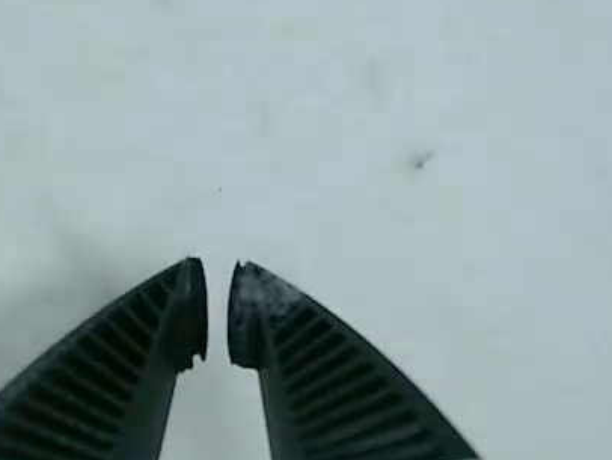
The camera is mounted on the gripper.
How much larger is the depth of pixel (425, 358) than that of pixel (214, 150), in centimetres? 2.4
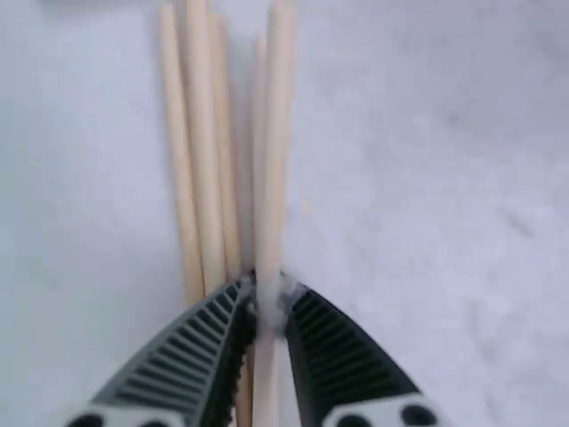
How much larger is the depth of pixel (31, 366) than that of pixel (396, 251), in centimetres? 2.1
